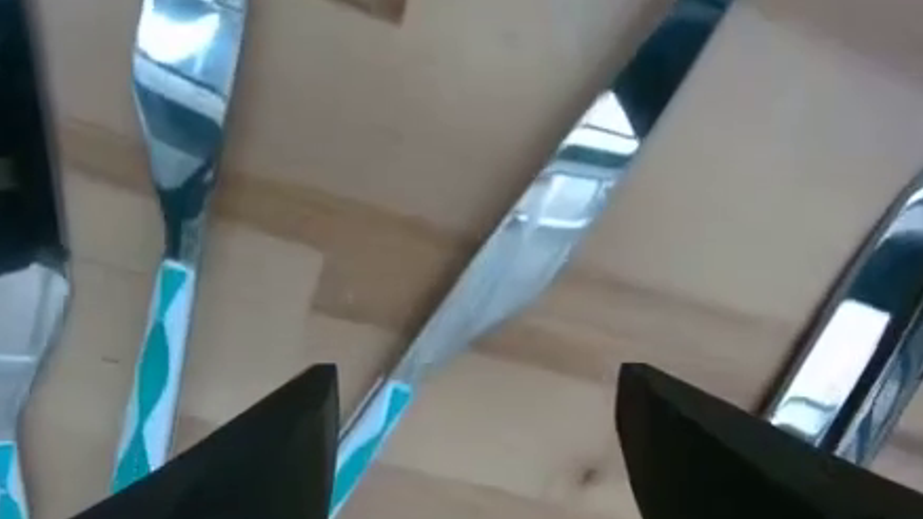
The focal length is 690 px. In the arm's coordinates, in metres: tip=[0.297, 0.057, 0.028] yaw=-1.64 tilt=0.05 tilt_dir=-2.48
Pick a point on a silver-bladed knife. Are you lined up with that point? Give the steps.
Silver-bladed knife: pixel (511, 273)
Going straight down, the gripper lands at: (473, 299)
Error right in the picture ≈ 0.008 m
Error up in the picture ≈ 0.007 m
Picture right, in the arm's axes = (cos(yaw), sin(yaw)) = (cos(-1.64), sin(-1.64)) = (-0.069, -0.998)
Picture up, in the arm's axes = (-sin(yaw), cos(yaw)) = (0.998, -0.069)
Move = error right × picture right + error up × picture up = 0.008 × (-0.069, -0.998) + 0.007 × (0.998, -0.069) = (0.006, -0.008) m
Goal = tip + move = (0.297, 0.057) + (0.006, -0.008) = (0.303, 0.049) m
Distance to move = √(0.006² + (-0.008)²) = 0.010 m
Lined up (within 0.02 m)? 0.010 < 0.02, so yes
